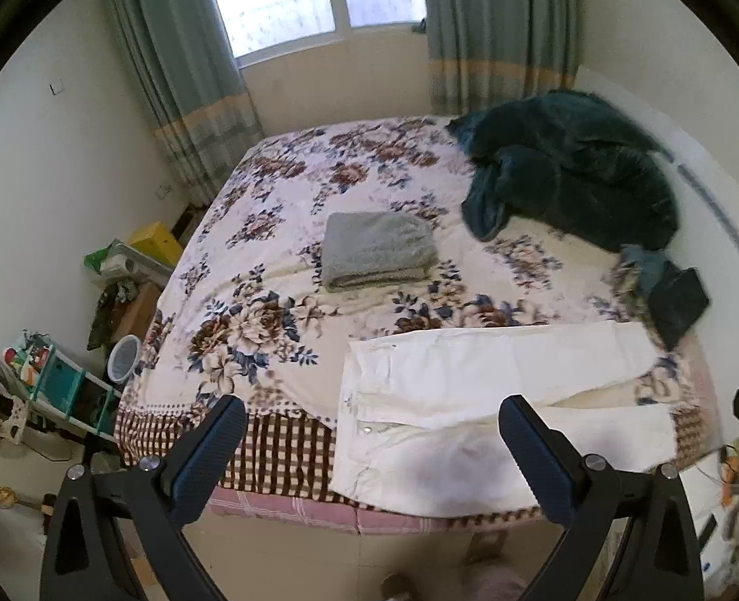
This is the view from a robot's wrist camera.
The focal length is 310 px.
the spot at pixel [521, 185] distance from viewpoint (metres) ... 0.87
the spot at pixel [295, 117] observed depth (metres) ... 1.77
the spot at pixel [263, 386] depth from viewpoint (metres) ... 0.73
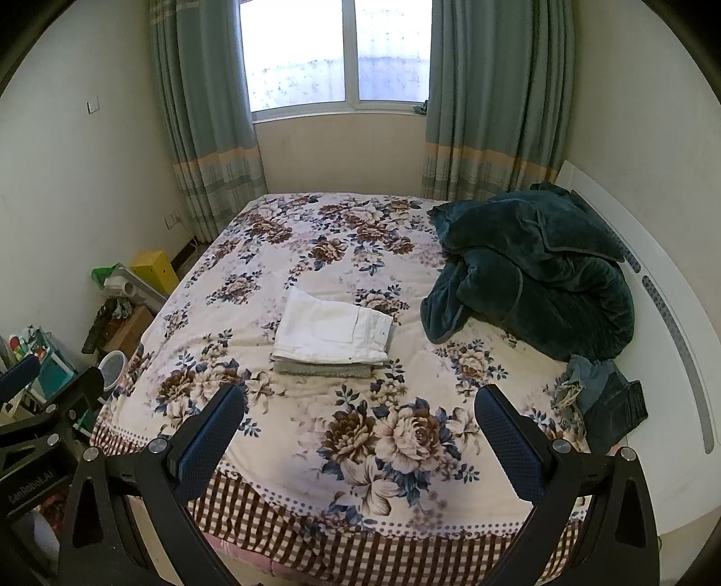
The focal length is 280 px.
the spot at pixel [187, 268] distance from viewpoint (metres) ... 2.14
the spot at pixel [380, 313] observed depth (metres) ... 0.86
the spot at pixel [524, 148] depth from viewpoint (metres) ... 1.30
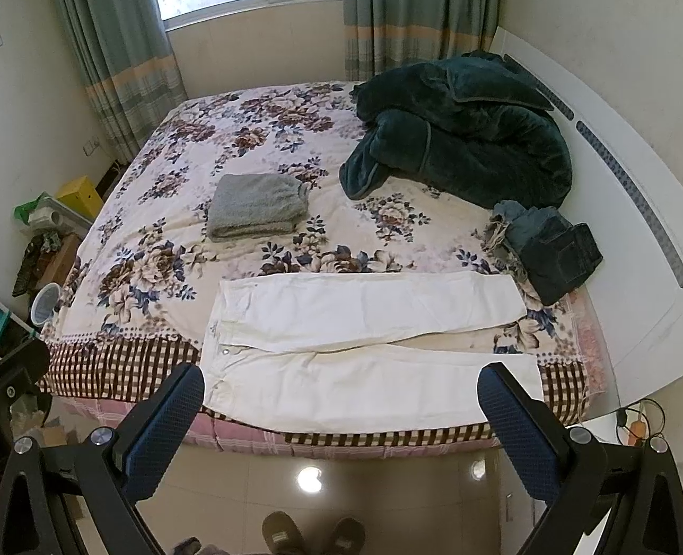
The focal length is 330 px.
the spot at pixel [208, 136] distance from viewpoint (metres) ... 1.43
the spot at pixel [129, 179] observed depth (metres) ... 1.33
the spot at pixel [171, 316] depth from viewpoint (metres) ... 0.87
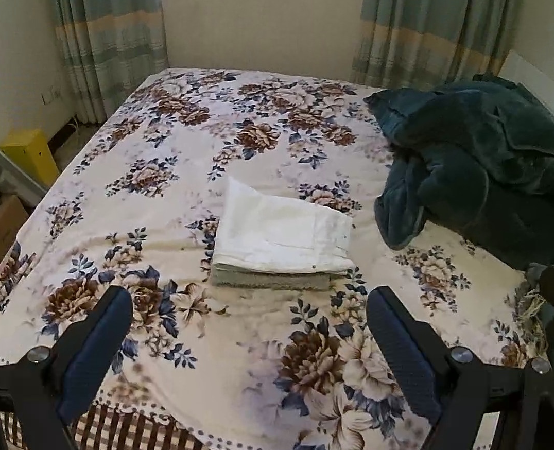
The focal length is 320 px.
the spot at pixel [270, 278] distance from viewpoint (metres) ... 0.74
the spot at pixel [487, 341] observed depth (metres) ... 0.70
the spot at pixel [162, 82] depth from viewpoint (metres) ... 1.48
